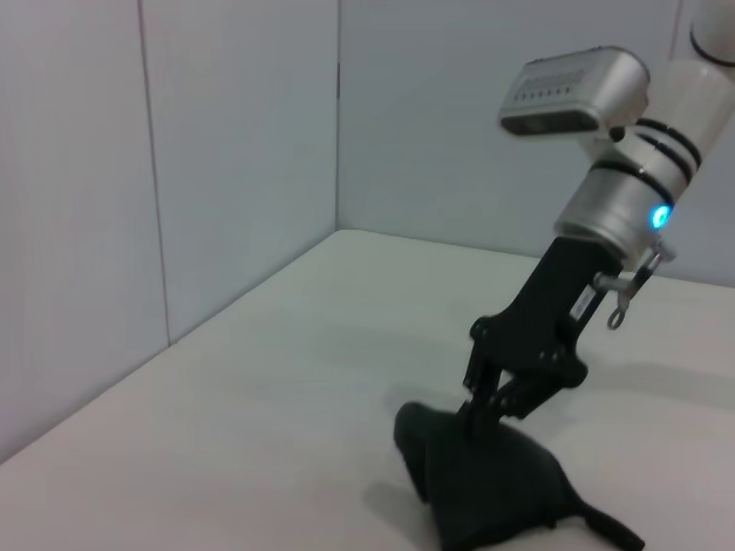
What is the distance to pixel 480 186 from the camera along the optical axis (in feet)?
3.015

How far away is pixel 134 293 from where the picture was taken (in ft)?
2.010

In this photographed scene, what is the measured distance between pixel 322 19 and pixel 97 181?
1.363ft

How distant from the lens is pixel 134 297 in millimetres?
614

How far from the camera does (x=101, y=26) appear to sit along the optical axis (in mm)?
523

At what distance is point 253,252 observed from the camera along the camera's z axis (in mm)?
796

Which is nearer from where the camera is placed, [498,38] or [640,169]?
[640,169]

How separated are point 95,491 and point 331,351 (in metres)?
0.256

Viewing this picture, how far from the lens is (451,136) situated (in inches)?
35.70

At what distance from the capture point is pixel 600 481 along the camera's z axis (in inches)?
20.45

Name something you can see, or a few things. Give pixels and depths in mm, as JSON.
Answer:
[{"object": "rag", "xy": [487, 484], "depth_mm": 443}]

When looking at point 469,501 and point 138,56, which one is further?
point 138,56

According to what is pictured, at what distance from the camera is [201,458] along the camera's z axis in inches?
20.49

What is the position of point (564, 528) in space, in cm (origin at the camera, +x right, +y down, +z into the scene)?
(12.9, 16.5, 47.2)

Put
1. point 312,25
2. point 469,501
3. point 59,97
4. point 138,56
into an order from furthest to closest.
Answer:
point 312,25 > point 138,56 > point 59,97 > point 469,501

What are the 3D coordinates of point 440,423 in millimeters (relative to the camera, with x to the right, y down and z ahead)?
(48, 98, 474)

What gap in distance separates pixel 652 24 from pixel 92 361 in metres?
0.665

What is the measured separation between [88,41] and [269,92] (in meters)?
0.269
